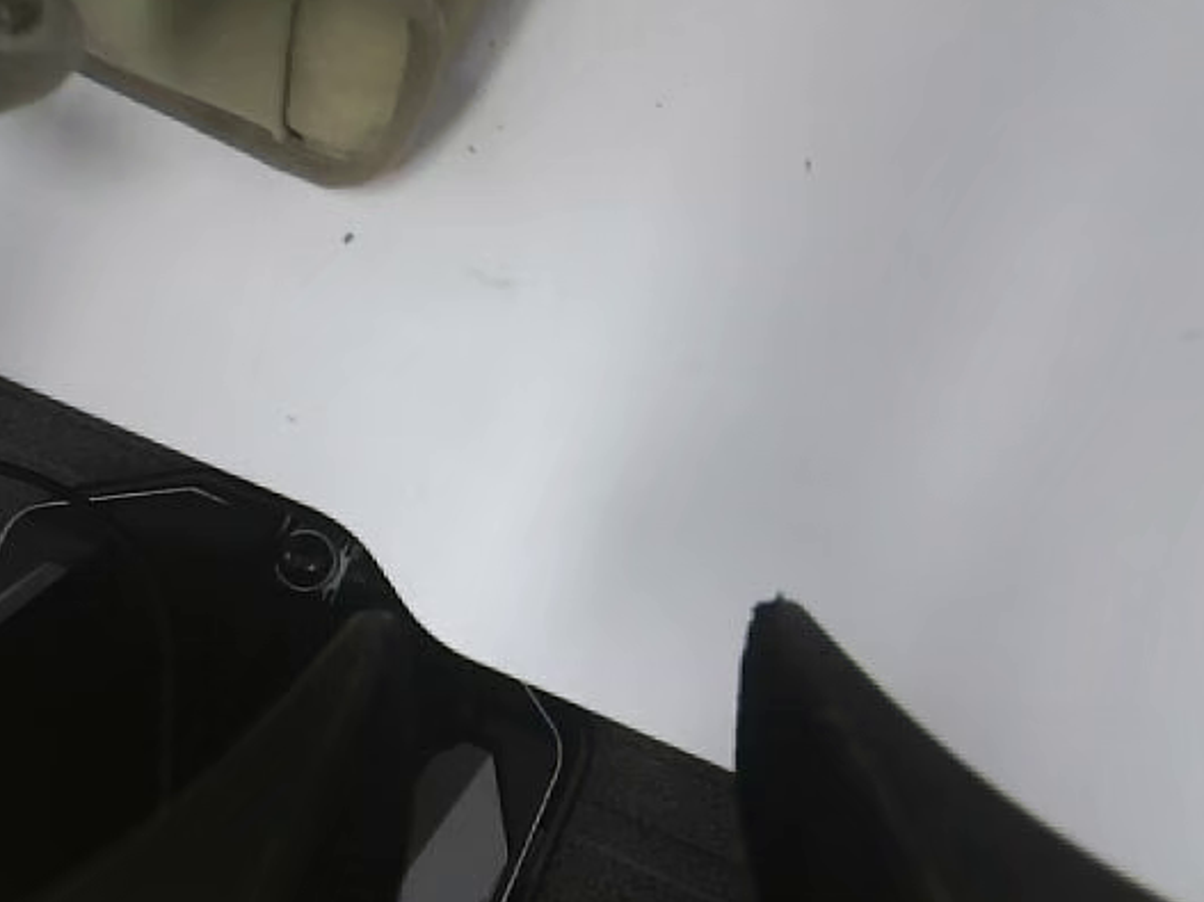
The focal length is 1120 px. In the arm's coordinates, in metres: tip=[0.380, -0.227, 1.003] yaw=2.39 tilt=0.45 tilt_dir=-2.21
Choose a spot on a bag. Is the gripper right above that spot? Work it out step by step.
Bag: at (286, 53)
Where the gripper would land: (601, 565)
Offset right in the image ~ -0.087 m
Offset up in the image ~ 0.147 m
Image right, in the arm's axes = (cos(yaw), sin(yaw)) = (cos(2.39), sin(2.39)) = (-0.731, 0.683)
Image up, in the arm's axes = (-sin(yaw), cos(yaw)) = (-0.683, -0.731)
Move = offset right * image right + offset up * image up = -0.087 * (-0.731, 0.683) + 0.147 * (-0.683, -0.731) = (-0.037, -0.167) m
Target = tip + move = (0.380, -0.227) + (-0.037, -0.167) = (0.343, -0.394) m
Length of the move = sqrt((-0.037)**2 + (-0.167)**2) = 0.171 m
Lined up (within 0.02 m)? 0.171 >= 0.02, so no
